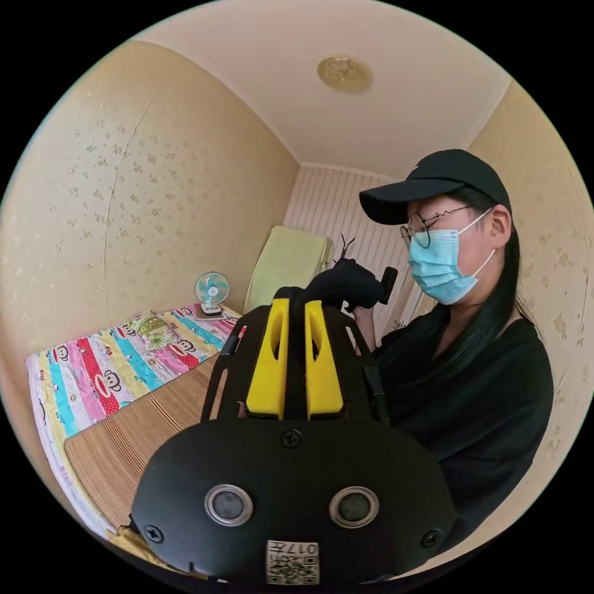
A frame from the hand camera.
- What's the camera depth reading for the point at (151, 263)?
- Depth: 116.9 centimetres.
- I want the one farther from the camera, the point at (176, 380) or the point at (171, 286).
- The more distant is the point at (171, 286).
- Need to know how much deeper the point at (275, 285) is than the point at (177, 420).
- By about 186.6 centimetres.
- Distance, the point at (151, 263) to the point at (171, 286)?
- Approximately 33.5 centimetres.
- Between the point at (195, 401) and the point at (270, 274), which is at greater depth?
- Probably the point at (270, 274).
- What is the Euclidean distance between the point at (270, 274) and the point at (195, 401)?
- Roughly 204.2 centimetres.
- What's the length of the vector from the point at (177, 420) to the point at (176, 380)?
- Best guess: 30.5 centimetres.
